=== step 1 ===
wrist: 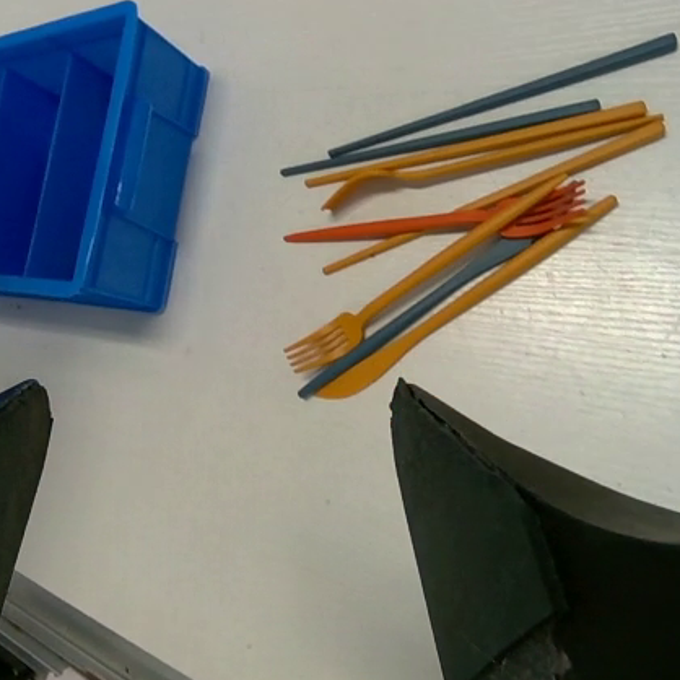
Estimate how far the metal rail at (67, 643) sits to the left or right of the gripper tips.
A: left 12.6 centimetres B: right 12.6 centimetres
A: left 12.6 centimetres
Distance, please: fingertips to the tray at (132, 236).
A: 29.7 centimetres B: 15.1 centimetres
A: 29.7 centimetres
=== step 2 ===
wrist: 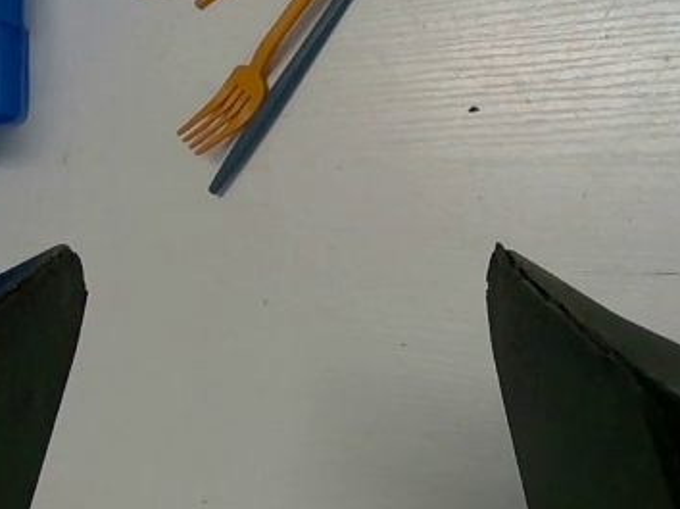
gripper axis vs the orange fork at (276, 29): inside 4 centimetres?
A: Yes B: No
B: No
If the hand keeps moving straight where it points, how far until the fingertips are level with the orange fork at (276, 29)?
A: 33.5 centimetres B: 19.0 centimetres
B: 19.0 centimetres
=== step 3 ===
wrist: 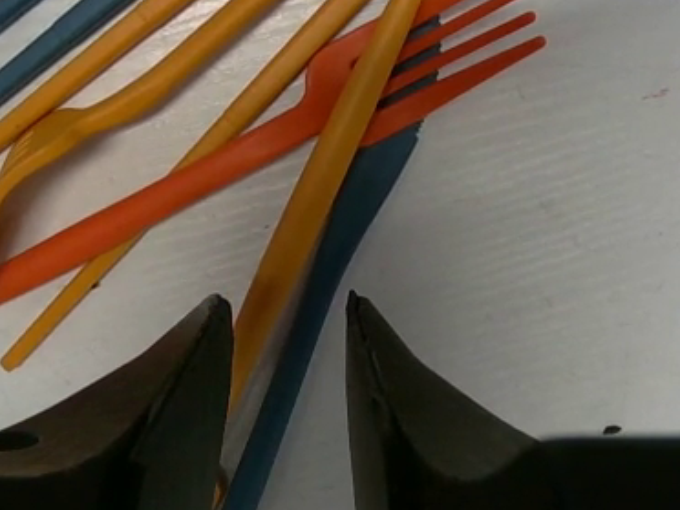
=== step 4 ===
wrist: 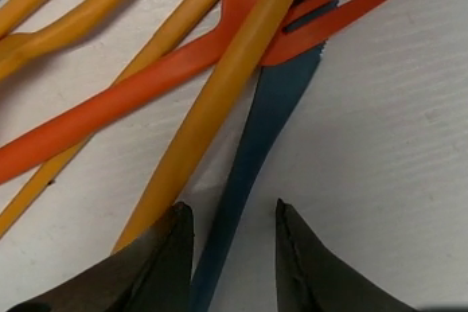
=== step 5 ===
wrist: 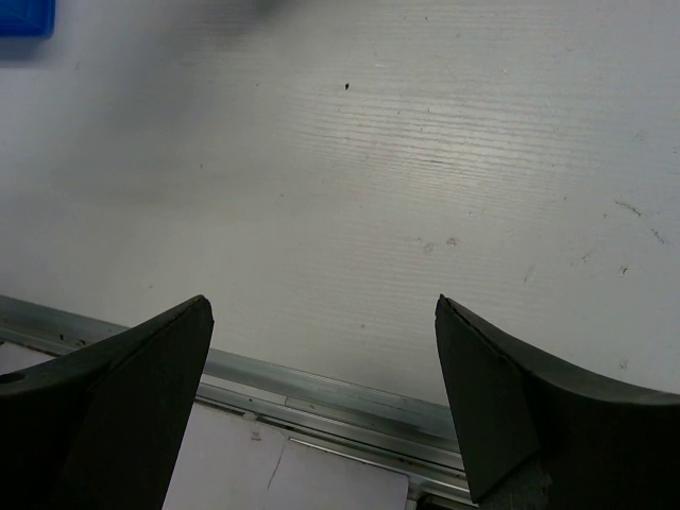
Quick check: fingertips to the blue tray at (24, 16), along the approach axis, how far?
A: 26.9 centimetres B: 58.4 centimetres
A: 26.9 centimetres
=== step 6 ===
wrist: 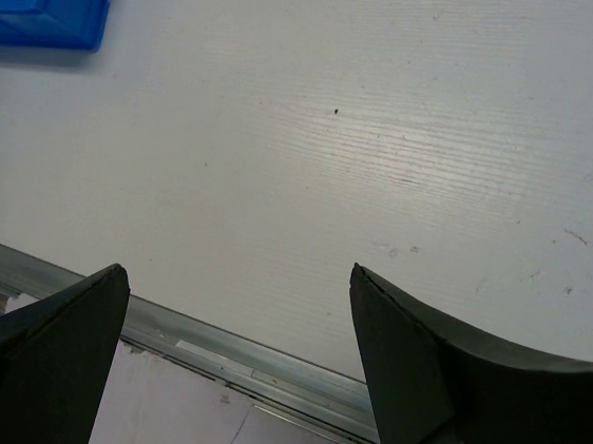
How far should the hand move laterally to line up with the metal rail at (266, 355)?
right 1.5 centimetres
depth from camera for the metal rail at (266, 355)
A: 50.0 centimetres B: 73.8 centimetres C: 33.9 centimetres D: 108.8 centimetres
C: 33.9 centimetres
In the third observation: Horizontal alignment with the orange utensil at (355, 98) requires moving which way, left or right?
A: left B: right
B: right
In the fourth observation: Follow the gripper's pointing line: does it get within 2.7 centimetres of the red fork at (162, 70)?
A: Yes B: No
B: No
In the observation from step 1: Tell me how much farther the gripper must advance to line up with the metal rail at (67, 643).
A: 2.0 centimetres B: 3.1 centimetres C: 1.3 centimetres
B: 3.1 centimetres
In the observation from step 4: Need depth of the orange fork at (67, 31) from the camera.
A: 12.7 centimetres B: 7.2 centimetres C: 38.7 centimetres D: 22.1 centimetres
A: 12.7 centimetres
